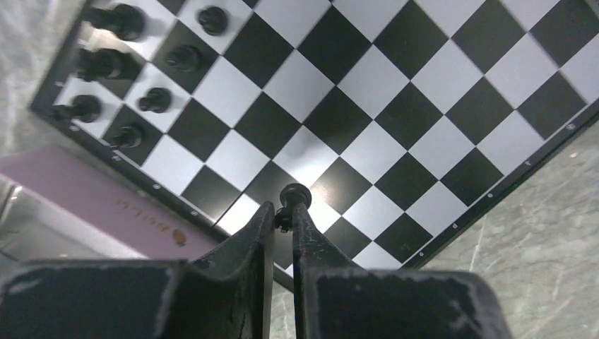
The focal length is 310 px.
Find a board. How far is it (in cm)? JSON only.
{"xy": [395, 106], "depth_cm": 19.0}
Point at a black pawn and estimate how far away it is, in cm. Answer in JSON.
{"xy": [294, 194], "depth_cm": 15.9}
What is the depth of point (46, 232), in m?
0.24
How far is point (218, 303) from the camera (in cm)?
4.7
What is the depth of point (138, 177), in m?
0.21
